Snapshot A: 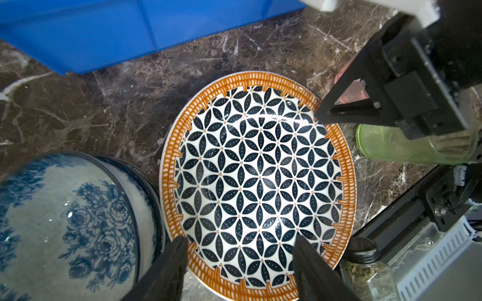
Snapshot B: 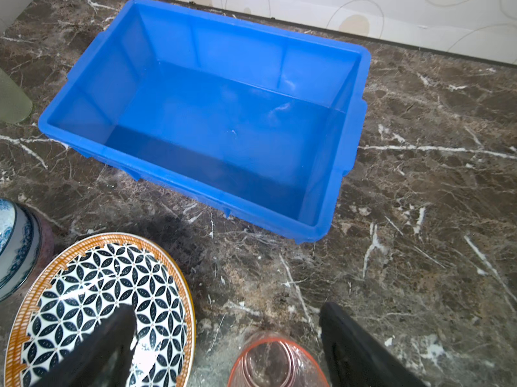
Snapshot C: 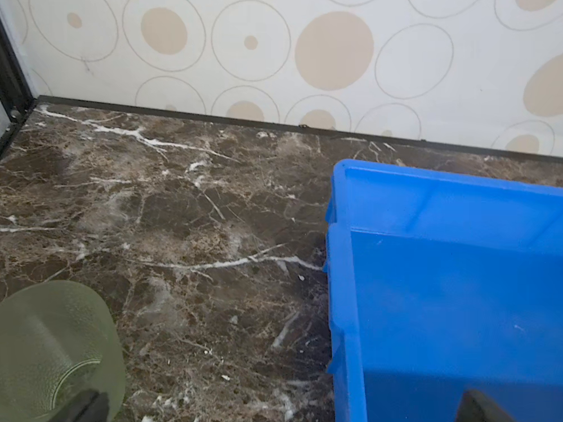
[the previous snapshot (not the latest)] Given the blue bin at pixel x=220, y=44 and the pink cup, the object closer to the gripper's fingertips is the pink cup.
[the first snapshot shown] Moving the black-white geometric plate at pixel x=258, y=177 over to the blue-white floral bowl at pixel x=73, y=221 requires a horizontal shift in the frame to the left.
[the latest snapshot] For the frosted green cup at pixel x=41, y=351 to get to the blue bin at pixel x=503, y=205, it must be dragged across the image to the right.
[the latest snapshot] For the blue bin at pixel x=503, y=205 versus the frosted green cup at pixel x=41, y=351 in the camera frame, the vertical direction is up.
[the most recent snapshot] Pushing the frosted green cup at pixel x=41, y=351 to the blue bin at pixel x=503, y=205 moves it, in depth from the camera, farther
